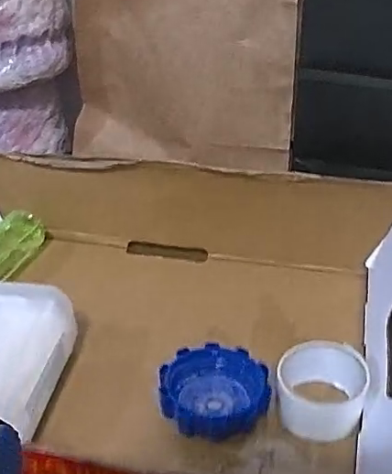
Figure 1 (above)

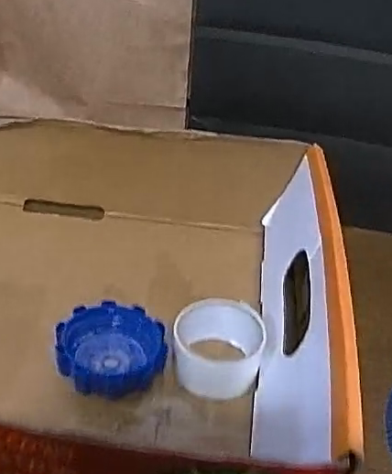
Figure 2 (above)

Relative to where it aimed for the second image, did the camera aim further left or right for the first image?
left
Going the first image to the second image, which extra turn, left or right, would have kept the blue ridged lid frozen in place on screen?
left
